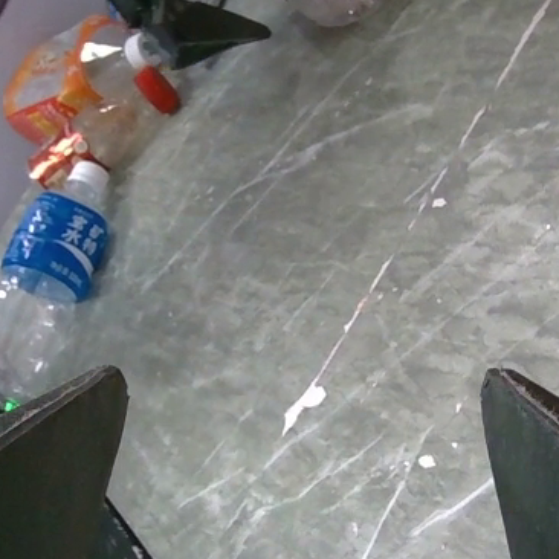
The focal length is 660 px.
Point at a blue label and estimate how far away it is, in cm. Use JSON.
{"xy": [58, 240], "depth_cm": 51.6}
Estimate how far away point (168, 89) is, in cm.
58.2
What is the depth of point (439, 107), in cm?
39.6
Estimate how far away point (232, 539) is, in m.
0.35
